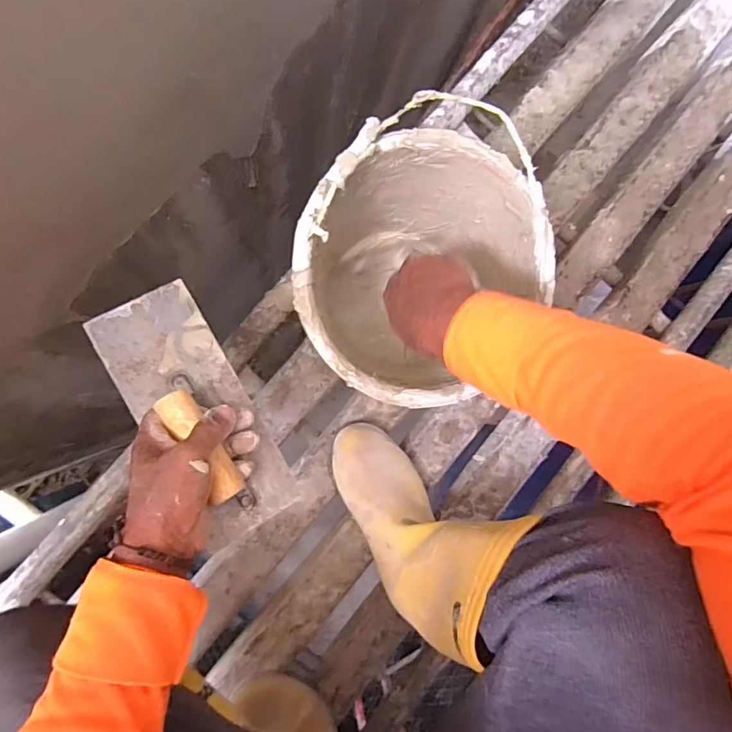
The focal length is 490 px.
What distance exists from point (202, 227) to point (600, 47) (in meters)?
0.70

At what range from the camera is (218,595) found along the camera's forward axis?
2.134 feet

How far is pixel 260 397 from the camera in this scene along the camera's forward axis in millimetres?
671

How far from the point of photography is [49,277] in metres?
0.62

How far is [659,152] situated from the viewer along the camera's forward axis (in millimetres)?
759

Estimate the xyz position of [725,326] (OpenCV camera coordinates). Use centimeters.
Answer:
(57.3, -6.2, 77.7)

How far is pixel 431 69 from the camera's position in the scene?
1299mm

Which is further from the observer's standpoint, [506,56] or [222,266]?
[222,266]

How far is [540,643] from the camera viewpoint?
28.4 centimetres

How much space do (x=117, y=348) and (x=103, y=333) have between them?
1.8 cm

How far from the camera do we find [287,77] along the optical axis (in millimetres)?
716

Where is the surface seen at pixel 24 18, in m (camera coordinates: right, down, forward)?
(-0.283, -0.288, 0.415)

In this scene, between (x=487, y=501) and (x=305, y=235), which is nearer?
(x=305, y=235)

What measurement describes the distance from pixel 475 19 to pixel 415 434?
1141 mm

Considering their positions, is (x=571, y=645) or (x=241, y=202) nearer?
(x=571, y=645)

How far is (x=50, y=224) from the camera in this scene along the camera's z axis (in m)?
0.57

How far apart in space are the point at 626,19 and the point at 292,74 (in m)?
0.52

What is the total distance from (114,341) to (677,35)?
93.2 centimetres

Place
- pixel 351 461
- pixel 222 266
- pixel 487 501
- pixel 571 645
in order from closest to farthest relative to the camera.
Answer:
1. pixel 571 645
2. pixel 351 461
3. pixel 487 501
4. pixel 222 266

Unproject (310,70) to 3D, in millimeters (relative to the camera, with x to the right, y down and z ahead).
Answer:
(-84, -450, 752)

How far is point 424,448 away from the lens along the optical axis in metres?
0.69

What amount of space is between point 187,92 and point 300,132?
31.4cm

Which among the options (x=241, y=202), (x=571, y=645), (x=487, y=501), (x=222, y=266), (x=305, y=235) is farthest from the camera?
(x=222, y=266)
